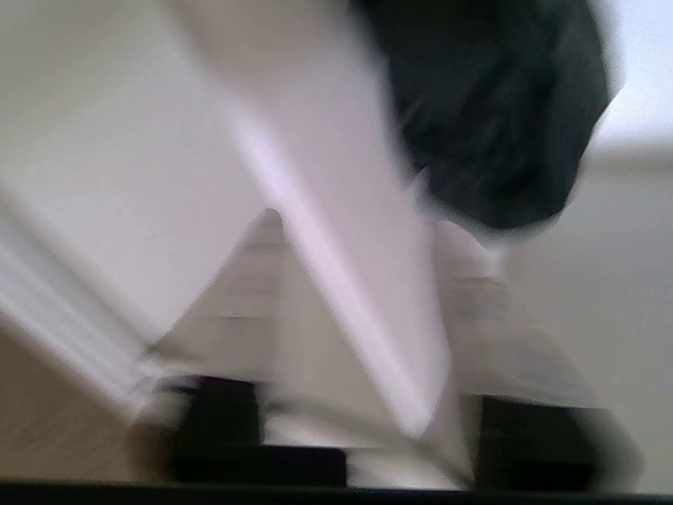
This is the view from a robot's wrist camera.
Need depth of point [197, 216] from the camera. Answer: 30.0in
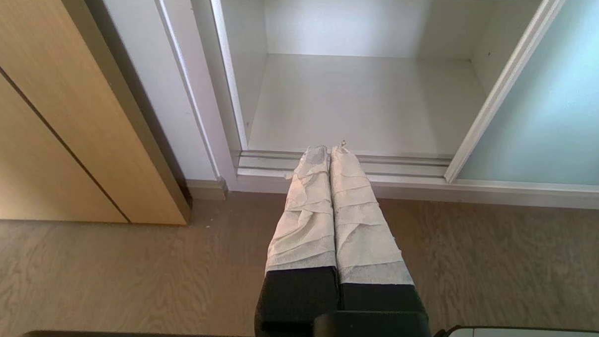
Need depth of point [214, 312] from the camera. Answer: 29.2in
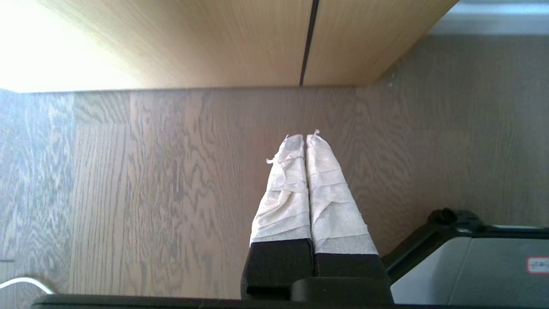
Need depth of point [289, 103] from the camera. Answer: 25.8in
